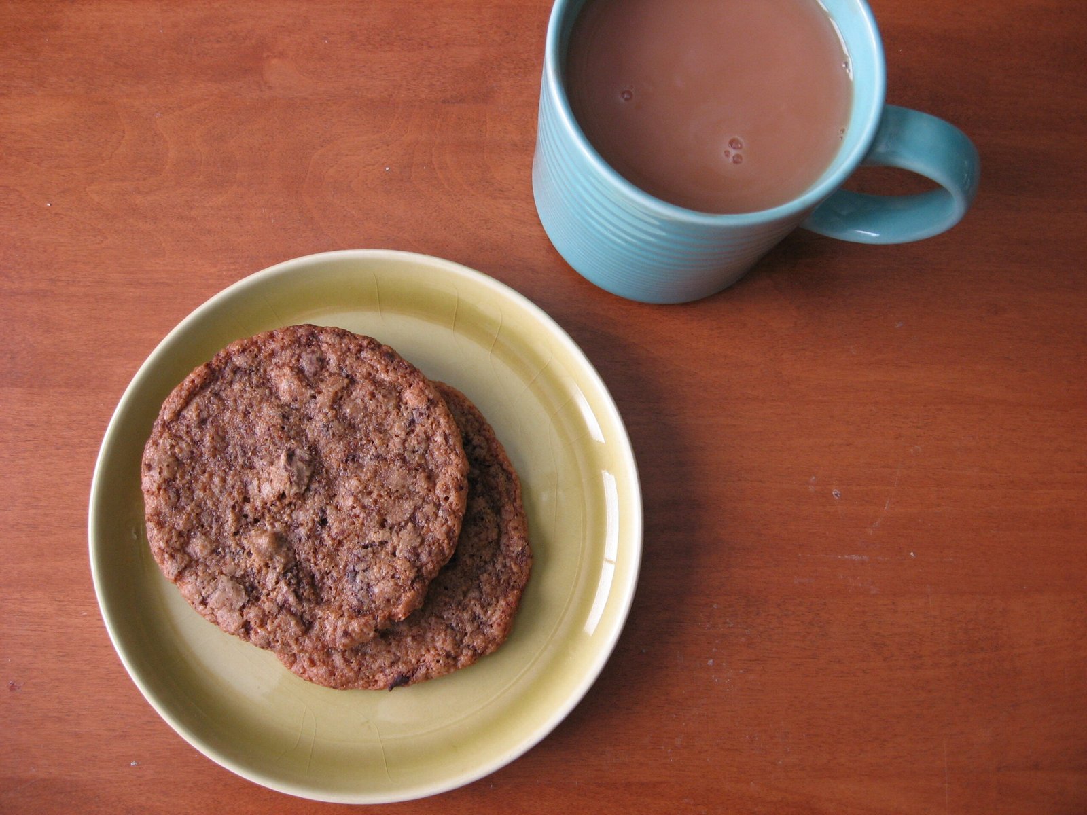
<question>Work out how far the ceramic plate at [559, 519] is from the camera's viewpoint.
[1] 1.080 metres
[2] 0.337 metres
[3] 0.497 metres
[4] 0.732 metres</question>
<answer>2</answer>
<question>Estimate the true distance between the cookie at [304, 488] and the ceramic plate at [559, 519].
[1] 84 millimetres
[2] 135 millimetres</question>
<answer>1</answer>
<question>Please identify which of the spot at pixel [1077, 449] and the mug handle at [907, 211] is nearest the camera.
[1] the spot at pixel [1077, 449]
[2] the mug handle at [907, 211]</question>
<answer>2</answer>
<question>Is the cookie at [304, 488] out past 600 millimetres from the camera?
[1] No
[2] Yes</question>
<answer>1</answer>
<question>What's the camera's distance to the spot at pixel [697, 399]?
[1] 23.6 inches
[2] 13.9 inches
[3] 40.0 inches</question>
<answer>2</answer>
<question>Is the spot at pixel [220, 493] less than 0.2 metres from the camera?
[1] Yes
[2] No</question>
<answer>2</answer>
